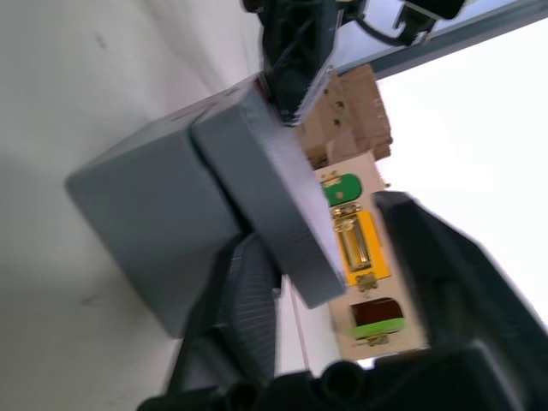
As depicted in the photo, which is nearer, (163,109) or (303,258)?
(303,258)

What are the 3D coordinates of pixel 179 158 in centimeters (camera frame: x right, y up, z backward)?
(-2.7, 1.2, -9.5)

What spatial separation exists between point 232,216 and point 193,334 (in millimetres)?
39

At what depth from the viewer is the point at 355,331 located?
0.461m

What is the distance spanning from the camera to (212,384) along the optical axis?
6.7 cm

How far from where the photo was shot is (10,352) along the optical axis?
0.071 metres

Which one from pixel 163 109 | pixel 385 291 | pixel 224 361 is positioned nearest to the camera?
pixel 224 361

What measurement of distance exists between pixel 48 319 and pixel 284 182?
0.069m

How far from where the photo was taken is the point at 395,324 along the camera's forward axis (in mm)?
462

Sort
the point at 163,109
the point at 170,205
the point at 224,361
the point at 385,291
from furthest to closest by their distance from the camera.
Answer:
1. the point at 385,291
2. the point at 163,109
3. the point at 170,205
4. the point at 224,361

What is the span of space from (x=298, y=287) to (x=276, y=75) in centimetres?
7.7

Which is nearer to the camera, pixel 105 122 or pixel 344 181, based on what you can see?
pixel 105 122

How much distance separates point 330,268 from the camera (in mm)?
107

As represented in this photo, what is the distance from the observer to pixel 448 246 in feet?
0.230

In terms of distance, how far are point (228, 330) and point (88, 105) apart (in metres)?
0.087

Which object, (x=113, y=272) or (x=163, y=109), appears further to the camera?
(x=163, y=109)

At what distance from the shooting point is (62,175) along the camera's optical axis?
3.70 inches

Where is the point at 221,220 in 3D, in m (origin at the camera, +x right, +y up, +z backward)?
(-0.016, -0.005, -0.099)

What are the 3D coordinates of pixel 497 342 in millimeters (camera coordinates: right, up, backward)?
(40, -25, -61)

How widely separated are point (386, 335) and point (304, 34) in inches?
17.63

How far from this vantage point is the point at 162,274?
107 mm

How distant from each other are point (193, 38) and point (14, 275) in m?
0.196

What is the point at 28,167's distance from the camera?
8.5cm
